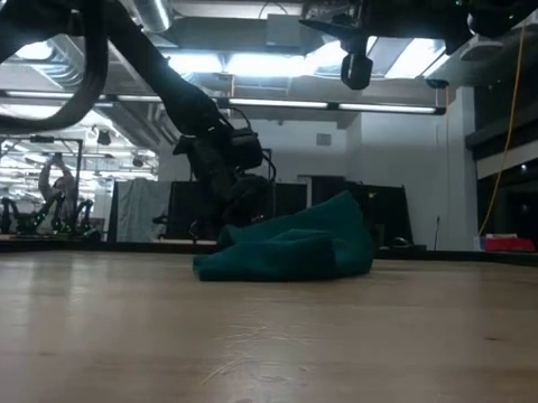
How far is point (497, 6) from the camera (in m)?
0.43
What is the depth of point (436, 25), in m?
0.46
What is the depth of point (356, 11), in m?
0.52
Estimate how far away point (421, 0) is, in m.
0.44
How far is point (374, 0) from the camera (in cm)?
47.1
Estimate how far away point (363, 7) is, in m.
0.46
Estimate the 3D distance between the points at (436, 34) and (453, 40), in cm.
2.4
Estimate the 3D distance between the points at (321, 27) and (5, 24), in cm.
39.4
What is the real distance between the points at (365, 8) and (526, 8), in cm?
19.0
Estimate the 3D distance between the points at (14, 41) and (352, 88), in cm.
43.7
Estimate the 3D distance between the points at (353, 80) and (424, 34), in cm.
10.5
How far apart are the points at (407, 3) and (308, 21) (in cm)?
12.0
